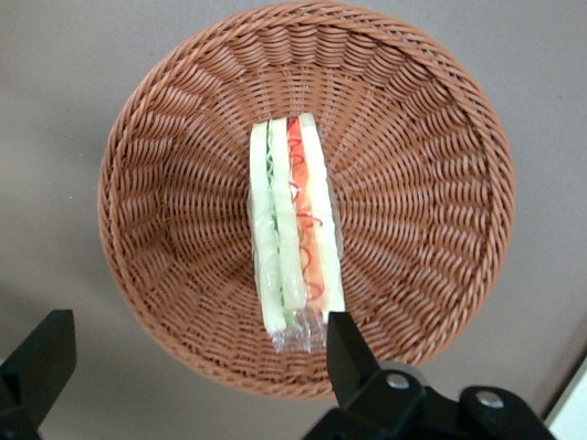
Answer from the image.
The lateral shift required before the jaws line up with the sandwich at x=294, y=224 is 0.049 meters right.
The gripper's remaining advance to be level with the sandwich at x=294, y=224 is 0.106 meters.
